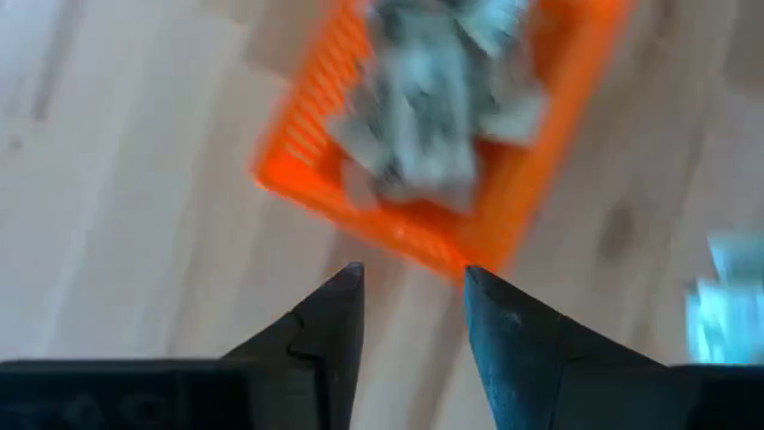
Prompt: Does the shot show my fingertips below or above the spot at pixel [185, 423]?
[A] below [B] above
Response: B

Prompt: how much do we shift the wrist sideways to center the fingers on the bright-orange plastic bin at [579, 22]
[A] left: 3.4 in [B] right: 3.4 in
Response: B

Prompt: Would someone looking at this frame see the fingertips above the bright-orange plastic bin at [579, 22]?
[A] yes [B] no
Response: B

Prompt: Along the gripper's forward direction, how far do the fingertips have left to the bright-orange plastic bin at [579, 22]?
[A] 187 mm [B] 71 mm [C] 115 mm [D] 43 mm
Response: C

